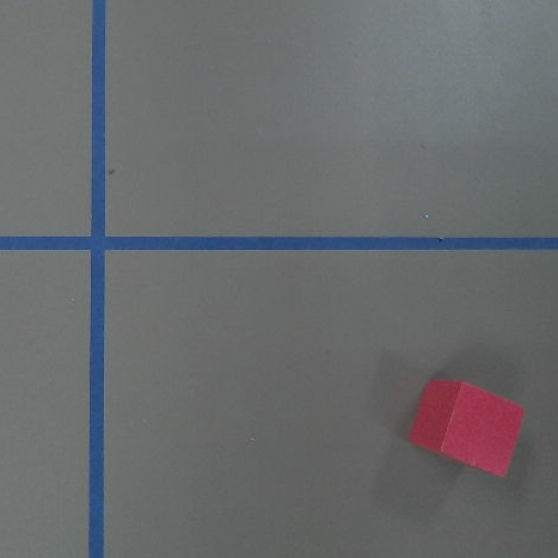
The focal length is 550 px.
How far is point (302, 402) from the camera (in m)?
0.418
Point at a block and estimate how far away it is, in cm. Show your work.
Position in the image: (467, 423)
Opposite edges: (455, 460), (481, 389)
Size in pixels = √((481 - 455)² + (460 - 389)²) = 76 px
Real size ≈ 5.2 cm
Distance = focal length · real size / size in pixels = 550 · 5.2 / 76 = 37.6 cm
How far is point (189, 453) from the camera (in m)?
0.405
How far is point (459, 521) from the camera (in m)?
0.419
